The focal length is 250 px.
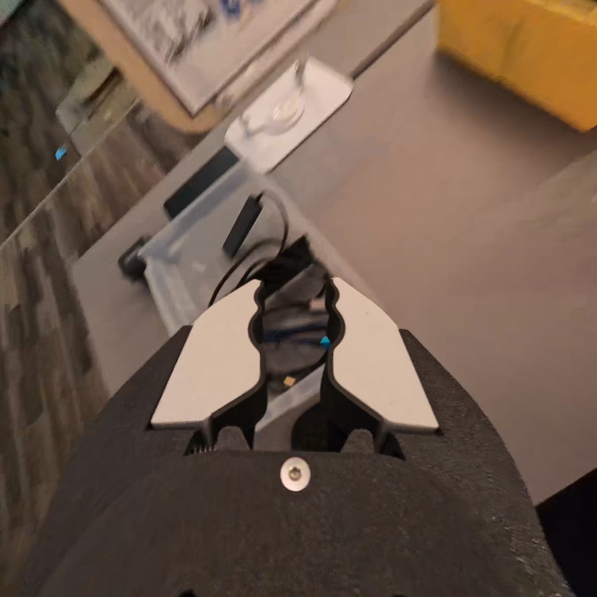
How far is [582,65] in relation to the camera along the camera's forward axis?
26.5 centimetres

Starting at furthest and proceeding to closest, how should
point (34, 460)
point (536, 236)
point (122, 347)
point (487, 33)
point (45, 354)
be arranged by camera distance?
point (45, 354)
point (34, 460)
point (122, 347)
point (487, 33)
point (536, 236)

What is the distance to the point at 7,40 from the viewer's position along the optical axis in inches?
156.87

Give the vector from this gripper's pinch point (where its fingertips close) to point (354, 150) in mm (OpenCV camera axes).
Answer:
(92, -232, 263)

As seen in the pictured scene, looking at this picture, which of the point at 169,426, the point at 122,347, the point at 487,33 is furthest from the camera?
the point at 122,347

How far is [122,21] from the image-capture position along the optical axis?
0.264 meters

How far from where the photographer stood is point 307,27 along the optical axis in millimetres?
311

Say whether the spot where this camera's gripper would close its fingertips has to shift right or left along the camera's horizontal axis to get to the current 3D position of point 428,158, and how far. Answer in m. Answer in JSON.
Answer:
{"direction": "right", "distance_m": 0.189}

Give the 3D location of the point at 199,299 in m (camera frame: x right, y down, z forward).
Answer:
(-0.170, 0.002, 0.430)

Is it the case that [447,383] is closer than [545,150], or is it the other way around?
[447,383]

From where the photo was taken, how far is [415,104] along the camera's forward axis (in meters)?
0.392

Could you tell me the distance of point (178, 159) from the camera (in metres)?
1.719

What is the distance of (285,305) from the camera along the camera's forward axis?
37.0 centimetres

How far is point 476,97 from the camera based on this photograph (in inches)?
14.20

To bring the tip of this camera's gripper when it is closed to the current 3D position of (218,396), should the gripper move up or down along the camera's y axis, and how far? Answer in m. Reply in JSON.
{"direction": "down", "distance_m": 0.035}

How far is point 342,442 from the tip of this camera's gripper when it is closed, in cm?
23.6

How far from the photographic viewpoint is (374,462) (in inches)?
2.02

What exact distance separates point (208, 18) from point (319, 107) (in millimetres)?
217

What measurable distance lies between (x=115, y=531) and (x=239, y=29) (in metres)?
0.445

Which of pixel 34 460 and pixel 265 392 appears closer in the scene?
pixel 265 392

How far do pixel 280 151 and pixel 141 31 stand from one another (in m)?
0.228

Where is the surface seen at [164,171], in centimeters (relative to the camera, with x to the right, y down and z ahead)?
(-93.2, -88.2, 173.9)

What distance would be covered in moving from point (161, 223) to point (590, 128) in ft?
2.189

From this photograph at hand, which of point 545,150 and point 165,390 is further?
point 545,150

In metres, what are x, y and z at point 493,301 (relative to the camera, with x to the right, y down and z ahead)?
(0.226, 0.003, 0.291)

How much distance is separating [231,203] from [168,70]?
0.165 meters

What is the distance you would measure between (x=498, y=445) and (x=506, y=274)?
1.027 feet
